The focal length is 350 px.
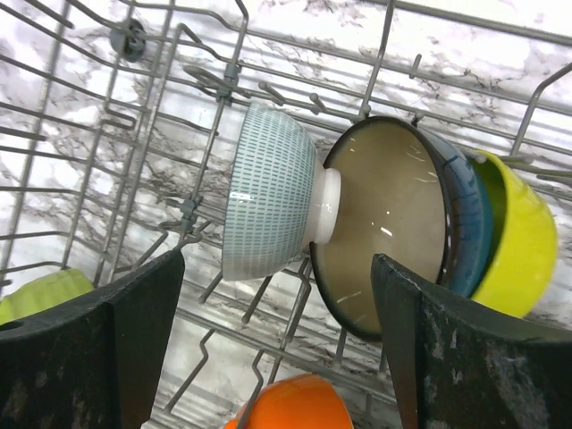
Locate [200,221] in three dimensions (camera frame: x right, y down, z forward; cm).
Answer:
(-8.3, 0.4, 33.0)

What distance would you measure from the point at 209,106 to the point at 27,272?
262 millimetres

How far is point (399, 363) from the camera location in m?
0.11

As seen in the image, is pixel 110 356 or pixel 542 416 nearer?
pixel 542 416

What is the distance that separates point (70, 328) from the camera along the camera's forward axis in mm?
76

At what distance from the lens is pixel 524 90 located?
276 mm

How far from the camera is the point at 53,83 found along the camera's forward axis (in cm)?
35.6

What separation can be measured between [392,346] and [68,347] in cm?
9.5

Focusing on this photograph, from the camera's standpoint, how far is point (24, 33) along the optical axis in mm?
362

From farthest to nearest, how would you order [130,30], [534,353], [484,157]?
[130,30], [484,157], [534,353]

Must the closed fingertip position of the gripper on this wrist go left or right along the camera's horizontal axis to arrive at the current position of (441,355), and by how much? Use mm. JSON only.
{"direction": "right", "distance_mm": 41}

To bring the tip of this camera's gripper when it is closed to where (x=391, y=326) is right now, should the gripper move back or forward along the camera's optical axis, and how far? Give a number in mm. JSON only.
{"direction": "back", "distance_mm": 29}

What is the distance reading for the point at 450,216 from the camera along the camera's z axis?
0.470ft

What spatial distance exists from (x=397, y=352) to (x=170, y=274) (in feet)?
0.28

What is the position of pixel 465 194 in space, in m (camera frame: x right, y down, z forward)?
(0.076, -0.010, 0.150)

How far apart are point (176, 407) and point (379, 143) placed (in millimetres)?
310

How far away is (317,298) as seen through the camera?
30.9 cm

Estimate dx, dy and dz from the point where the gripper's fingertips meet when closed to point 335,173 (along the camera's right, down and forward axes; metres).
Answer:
(0.034, -0.045, 0.060)

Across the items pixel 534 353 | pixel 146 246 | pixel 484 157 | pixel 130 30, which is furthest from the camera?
pixel 146 246

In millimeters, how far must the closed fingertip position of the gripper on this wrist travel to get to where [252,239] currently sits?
35

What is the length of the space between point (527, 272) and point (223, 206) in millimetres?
238

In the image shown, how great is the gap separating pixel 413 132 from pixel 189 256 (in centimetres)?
23.8

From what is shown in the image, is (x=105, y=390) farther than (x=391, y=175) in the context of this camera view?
No

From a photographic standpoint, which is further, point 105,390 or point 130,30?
point 130,30

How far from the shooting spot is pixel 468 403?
69mm

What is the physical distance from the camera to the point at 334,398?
22.4 centimetres

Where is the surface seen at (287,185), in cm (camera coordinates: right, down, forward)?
(-0.1, -1.6, 18.1)
